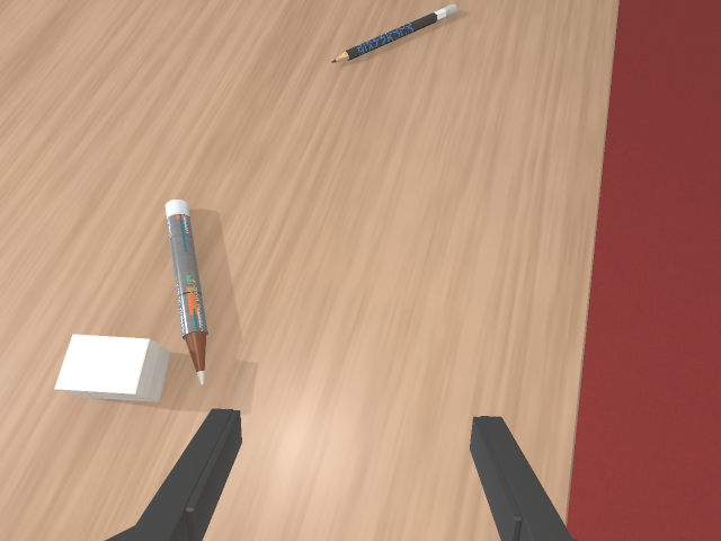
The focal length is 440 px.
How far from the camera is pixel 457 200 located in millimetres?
326

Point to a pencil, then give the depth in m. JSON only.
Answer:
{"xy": [397, 34], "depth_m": 0.388}

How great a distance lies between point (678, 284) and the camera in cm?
111.9

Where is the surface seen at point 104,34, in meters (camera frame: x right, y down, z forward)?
(-0.228, -0.210, 0.393)

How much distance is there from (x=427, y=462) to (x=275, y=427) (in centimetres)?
9.1

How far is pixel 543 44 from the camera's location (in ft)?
1.296

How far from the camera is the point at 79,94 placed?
1.194 feet

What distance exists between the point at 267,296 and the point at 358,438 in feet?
0.352

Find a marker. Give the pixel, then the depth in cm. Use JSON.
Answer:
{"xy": [187, 283], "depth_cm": 28.1}

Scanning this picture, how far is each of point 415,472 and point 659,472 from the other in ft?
3.184

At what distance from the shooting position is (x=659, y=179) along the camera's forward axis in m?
1.250

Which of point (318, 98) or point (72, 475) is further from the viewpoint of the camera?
point (318, 98)

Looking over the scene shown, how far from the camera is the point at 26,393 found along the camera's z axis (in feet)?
0.873

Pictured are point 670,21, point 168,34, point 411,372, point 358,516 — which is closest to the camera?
point 358,516

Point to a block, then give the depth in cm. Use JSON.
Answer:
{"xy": [114, 367], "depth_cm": 24.1}

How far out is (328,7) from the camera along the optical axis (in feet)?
1.350

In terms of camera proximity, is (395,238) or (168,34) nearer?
(395,238)

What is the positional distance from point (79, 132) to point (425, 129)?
27.4cm

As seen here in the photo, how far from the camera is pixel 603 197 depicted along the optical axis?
4.013 feet

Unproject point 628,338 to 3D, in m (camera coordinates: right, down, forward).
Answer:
(0.643, 0.164, 1.059)
